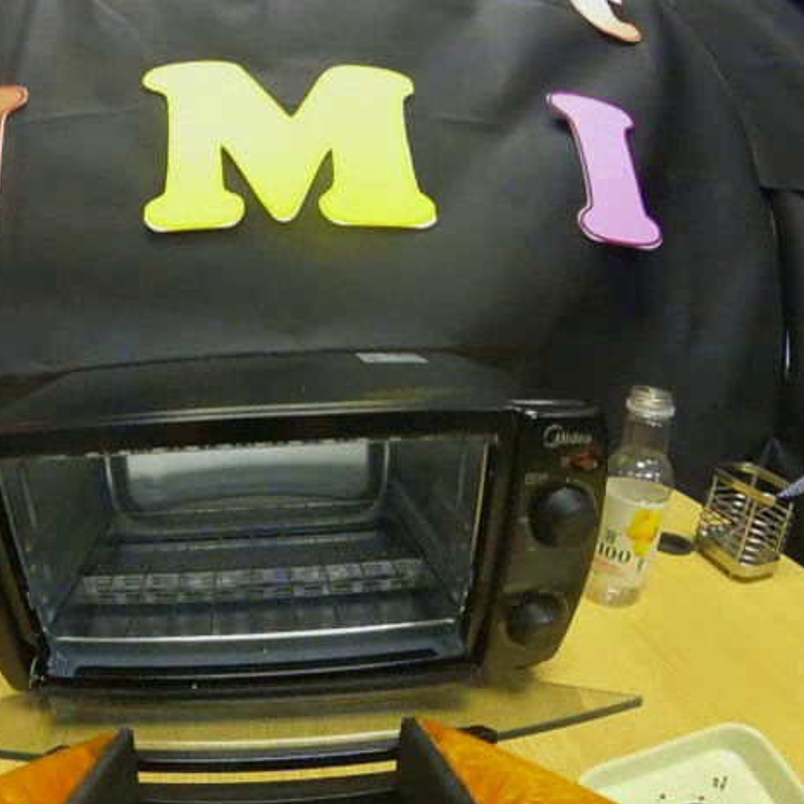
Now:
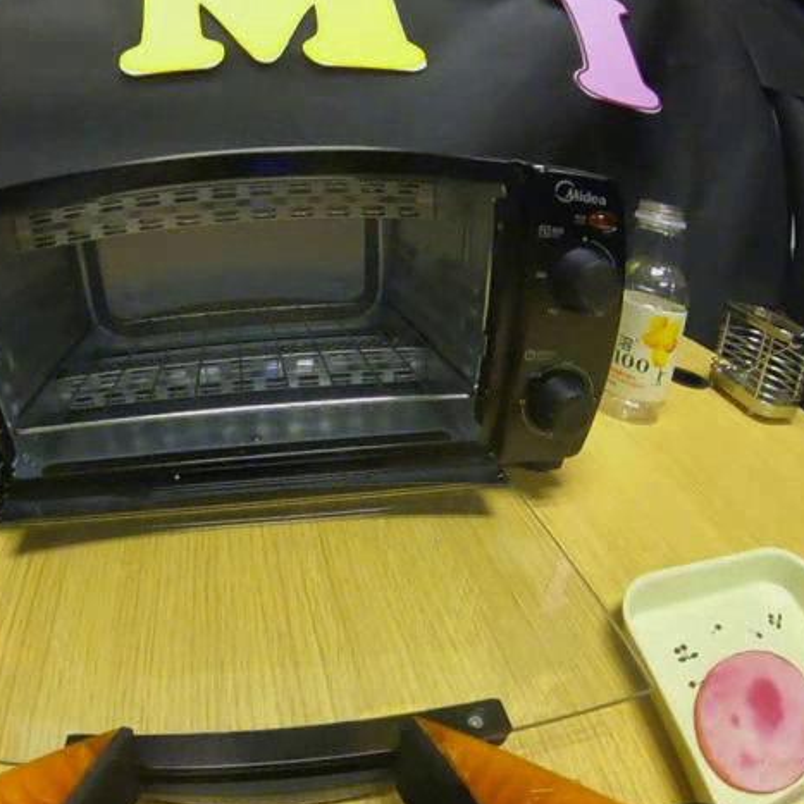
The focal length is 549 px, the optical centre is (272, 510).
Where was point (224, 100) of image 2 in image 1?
[243, 264]
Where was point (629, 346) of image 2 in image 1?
[612, 539]
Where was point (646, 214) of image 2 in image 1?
[636, 403]
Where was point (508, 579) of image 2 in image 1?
hidden
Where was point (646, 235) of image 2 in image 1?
[634, 425]
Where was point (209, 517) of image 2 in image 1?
[222, 715]
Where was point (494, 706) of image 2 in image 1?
out of view
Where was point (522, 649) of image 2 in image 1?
out of view
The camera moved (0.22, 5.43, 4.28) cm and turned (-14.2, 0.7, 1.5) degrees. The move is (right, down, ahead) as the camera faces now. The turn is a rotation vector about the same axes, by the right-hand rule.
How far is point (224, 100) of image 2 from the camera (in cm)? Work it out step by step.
In image 1: (243, 264)
Lens distortion: too large to triangulate
Depth ≈ 40.5 cm
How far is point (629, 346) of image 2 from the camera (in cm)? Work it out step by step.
In image 1: (612, 539)
Lens distortion: too large to triangulate
Depth ≈ 29.7 cm
